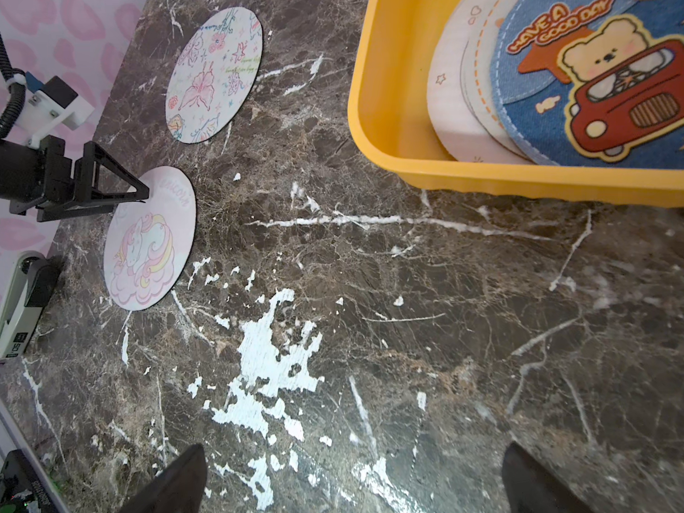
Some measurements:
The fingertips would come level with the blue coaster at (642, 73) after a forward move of 14.5 cm.
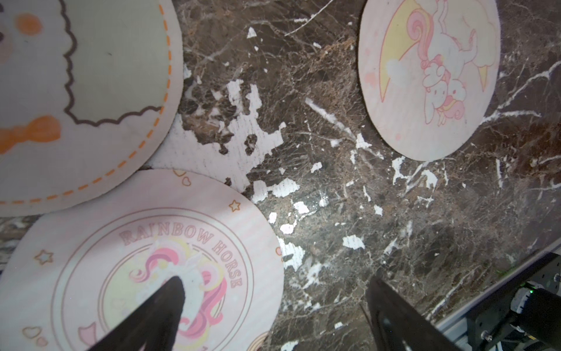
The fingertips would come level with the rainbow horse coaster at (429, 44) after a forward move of 14.9 cm.
